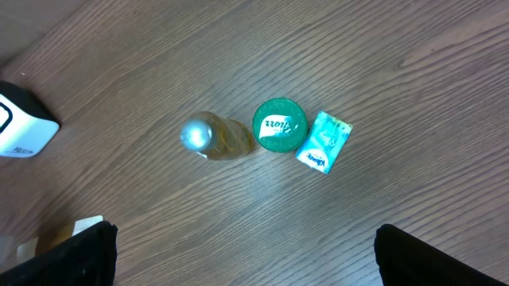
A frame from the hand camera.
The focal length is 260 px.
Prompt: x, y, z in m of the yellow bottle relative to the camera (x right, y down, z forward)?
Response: (-0.033, -0.006, 0.243)

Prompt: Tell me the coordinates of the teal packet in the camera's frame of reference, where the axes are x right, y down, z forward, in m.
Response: (0.090, 0.012, 0.347)

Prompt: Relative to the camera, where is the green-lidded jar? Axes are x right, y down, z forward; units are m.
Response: (0.032, -0.022, 0.297)

